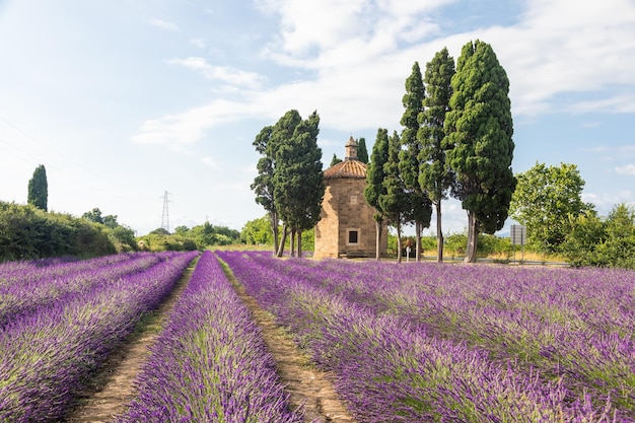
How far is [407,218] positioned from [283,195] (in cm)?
790

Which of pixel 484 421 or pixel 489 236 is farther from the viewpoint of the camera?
pixel 489 236

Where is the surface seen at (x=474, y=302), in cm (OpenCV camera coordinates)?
(226, 132, 605)

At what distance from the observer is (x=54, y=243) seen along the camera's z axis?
60.0 feet

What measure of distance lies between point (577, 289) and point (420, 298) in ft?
8.81

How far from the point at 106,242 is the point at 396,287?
21989 mm

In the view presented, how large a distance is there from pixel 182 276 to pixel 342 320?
48.4 feet

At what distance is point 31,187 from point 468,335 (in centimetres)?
4262

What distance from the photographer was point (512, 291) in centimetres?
647

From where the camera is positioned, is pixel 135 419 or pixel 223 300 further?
pixel 223 300

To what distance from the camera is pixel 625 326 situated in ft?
13.1

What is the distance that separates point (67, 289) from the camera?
772 cm

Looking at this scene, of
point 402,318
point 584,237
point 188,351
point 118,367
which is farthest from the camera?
point 584,237

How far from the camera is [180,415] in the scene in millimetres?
2285

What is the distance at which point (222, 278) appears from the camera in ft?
37.9

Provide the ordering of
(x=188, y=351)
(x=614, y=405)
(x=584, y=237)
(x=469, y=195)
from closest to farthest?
(x=614, y=405)
(x=188, y=351)
(x=584, y=237)
(x=469, y=195)

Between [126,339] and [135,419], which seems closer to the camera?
[135,419]

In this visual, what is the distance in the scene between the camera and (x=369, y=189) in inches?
1001

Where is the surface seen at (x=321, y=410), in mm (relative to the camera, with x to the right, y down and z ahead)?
(31, 1742, 3678)

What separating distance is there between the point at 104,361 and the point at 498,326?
465 centimetres

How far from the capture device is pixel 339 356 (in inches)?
162

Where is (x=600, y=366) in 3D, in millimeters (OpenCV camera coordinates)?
(1980, 1088, 2941)

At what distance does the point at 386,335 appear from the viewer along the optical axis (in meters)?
3.74
